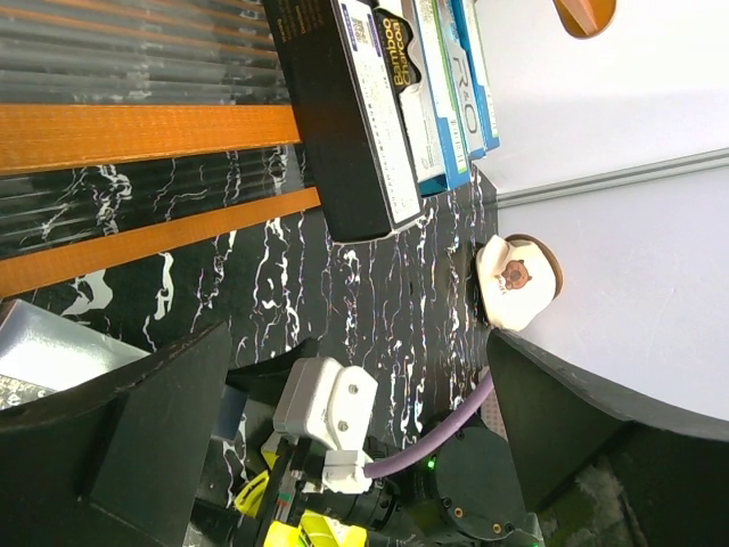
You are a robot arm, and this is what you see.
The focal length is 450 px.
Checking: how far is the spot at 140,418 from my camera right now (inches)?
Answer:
Around 3.4 in.
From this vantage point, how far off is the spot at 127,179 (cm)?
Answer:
That's 32.3 cm.
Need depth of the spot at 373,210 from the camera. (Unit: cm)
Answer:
Approximately 24.3 cm.
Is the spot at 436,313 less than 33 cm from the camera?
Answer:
No
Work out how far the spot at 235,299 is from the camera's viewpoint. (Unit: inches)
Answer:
About 15.6 in.
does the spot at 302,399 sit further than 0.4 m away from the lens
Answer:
No
